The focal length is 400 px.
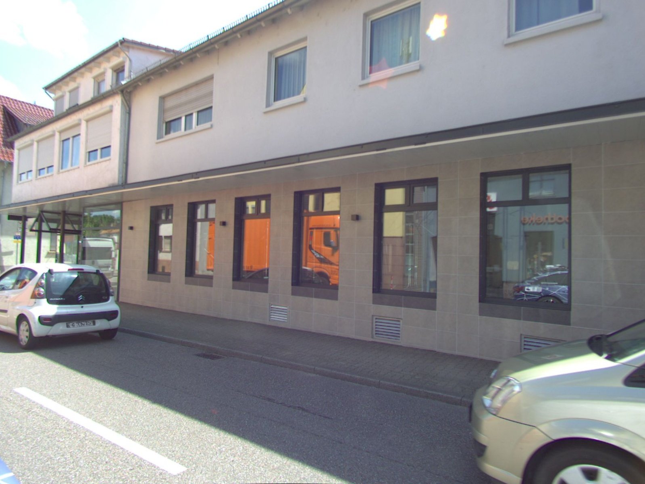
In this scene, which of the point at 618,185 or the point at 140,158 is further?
the point at 140,158

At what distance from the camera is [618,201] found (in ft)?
18.1

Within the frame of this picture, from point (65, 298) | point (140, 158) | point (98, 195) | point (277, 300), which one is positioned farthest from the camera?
point (140, 158)

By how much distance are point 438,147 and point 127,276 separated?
32.8 ft

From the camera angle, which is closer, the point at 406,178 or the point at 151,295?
the point at 406,178

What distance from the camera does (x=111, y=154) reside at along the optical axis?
15.3 meters

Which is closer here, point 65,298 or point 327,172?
point 65,298

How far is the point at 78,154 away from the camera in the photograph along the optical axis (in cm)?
1413

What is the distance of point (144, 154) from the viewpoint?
12.1 meters

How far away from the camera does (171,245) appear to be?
12.4 m

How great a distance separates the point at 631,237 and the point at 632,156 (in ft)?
3.28

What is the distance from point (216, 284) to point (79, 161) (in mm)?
8502

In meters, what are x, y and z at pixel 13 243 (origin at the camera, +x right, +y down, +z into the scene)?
(-17.94, 0.10, 22.02)

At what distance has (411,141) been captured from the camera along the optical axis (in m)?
5.82

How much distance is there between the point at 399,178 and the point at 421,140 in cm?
156

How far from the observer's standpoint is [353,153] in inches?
251

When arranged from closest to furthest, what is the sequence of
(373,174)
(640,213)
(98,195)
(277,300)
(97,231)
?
(640,213), (373,174), (277,300), (98,195), (97,231)

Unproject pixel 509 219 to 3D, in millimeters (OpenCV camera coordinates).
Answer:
(2850, -331, 6407)

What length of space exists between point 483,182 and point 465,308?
6.34 ft

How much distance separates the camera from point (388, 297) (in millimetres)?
7218

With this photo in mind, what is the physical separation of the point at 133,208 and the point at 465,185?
9.94m

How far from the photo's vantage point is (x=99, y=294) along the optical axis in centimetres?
667

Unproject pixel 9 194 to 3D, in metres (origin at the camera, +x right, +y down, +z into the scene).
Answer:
(-18.11, -2.65, 21.93)
